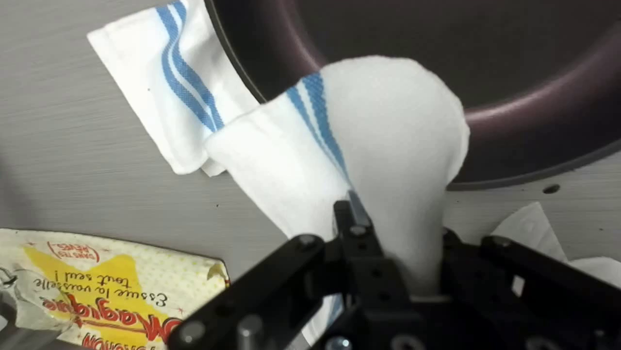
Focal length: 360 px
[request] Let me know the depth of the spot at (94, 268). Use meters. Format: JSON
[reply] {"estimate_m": 0.534}
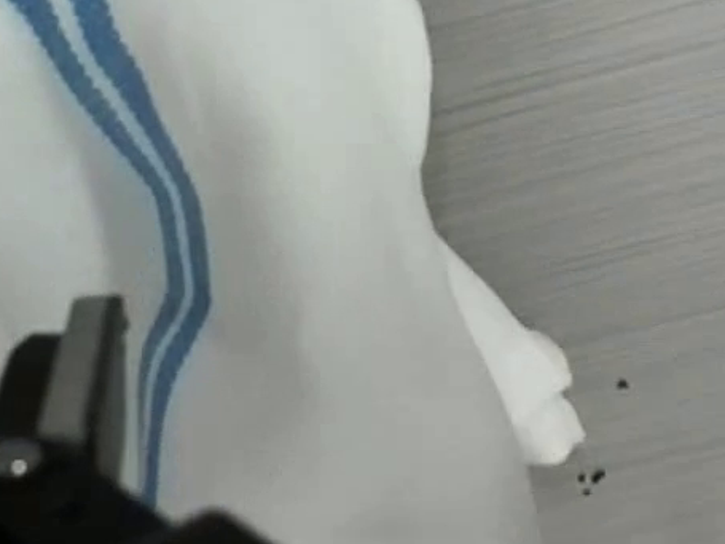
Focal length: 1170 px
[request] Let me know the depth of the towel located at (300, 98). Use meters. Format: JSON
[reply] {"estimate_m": 0.243}
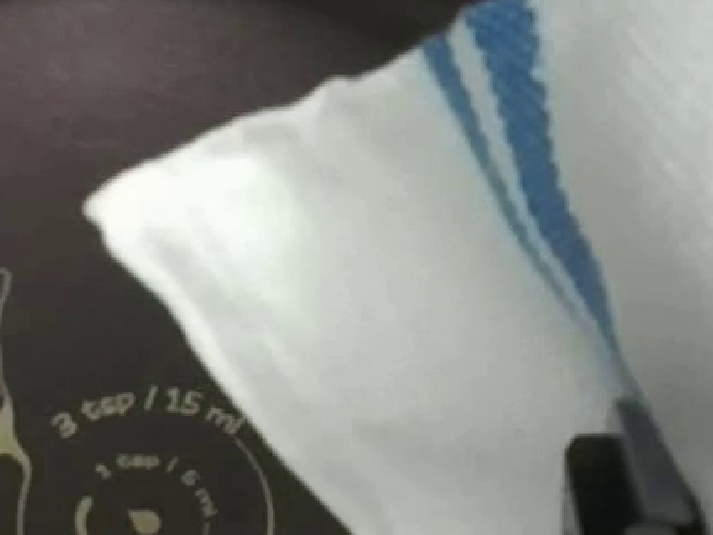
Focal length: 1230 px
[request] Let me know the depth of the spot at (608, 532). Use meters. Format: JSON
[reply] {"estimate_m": 0.133}
